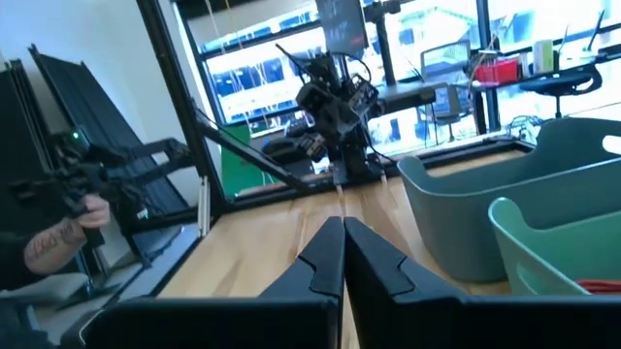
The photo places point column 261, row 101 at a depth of 3.57 m.
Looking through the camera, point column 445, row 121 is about 2.95 m away.
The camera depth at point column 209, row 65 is 3.50 m.
